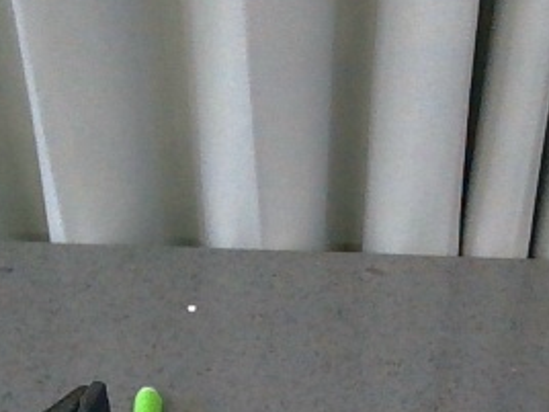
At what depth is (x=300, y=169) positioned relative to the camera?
634 mm

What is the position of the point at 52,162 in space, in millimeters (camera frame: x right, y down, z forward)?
(-163, -31, 627)

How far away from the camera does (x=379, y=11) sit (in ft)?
1.895

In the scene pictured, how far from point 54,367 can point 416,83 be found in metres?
0.311

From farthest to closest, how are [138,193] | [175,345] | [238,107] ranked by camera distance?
1. [138,193]
2. [238,107]
3. [175,345]

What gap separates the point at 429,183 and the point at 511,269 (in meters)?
0.098

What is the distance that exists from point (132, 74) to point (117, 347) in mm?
202

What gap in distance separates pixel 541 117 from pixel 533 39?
6.4cm

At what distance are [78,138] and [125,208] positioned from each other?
7.5cm

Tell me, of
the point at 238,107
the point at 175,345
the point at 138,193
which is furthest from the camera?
the point at 138,193

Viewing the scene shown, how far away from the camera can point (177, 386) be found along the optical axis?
20.44 inches

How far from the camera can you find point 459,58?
56.7cm

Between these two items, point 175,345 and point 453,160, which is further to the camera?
point 453,160

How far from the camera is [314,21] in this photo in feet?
1.890

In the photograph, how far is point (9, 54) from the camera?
2.032 feet

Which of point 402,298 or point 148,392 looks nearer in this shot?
point 148,392

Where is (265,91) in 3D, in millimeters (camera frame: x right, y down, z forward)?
(-5, -81, 588)

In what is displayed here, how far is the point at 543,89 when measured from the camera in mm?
576

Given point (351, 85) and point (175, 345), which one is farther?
point (351, 85)

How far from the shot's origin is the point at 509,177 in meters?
0.615

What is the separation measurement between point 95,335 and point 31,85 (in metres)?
0.180

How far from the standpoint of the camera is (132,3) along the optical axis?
597mm

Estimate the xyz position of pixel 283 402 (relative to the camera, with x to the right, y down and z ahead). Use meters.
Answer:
(0.006, 0.122, 0.503)
